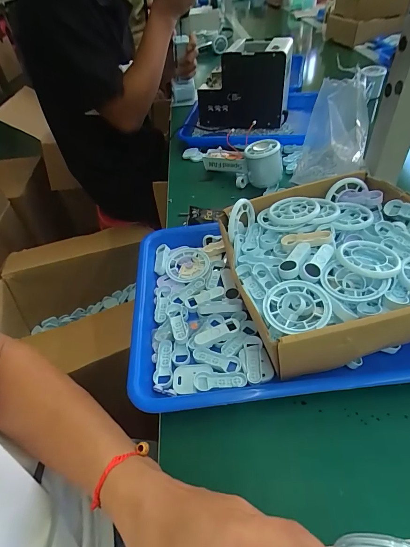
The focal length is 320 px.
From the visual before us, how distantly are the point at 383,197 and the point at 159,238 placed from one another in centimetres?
27.8

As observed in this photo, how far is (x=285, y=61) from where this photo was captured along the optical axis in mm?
620

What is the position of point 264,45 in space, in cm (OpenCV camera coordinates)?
(12.0, -45.6, 64.4)

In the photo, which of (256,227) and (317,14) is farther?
(317,14)

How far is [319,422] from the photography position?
28.8 centimetres

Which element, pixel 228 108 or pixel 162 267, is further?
pixel 228 108

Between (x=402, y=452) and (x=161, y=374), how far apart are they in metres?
0.221

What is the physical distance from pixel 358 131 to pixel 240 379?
297 mm

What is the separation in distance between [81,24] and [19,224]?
82.4cm

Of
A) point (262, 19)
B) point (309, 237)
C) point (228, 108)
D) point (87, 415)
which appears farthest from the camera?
point (262, 19)

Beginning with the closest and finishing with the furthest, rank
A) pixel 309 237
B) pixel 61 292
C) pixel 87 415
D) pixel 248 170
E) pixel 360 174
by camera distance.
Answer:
pixel 87 415 < pixel 309 237 < pixel 360 174 < pixel 248 170 < pixel 61 292

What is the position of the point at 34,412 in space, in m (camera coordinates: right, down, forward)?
(-0.139, 0.114, 0.263)

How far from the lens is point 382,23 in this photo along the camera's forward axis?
1022mm

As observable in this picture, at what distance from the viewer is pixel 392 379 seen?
27.8cm

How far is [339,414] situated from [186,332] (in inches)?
6.46

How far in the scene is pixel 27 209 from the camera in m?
1.263

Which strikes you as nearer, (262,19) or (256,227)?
(256,227)

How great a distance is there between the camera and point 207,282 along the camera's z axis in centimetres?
40.3

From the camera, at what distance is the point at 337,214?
0.353 m

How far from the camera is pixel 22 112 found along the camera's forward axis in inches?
47.17

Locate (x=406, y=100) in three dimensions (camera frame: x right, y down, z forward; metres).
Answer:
(0.232, -0.200, 0.371)

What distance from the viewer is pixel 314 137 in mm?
497

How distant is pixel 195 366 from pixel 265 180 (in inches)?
13.53
